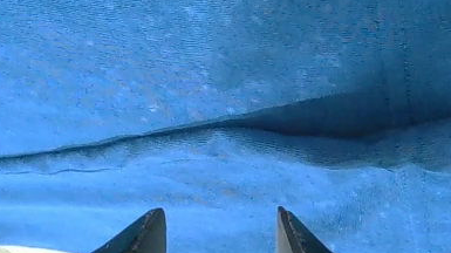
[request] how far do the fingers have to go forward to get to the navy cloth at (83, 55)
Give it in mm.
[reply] Approximately 53 mm
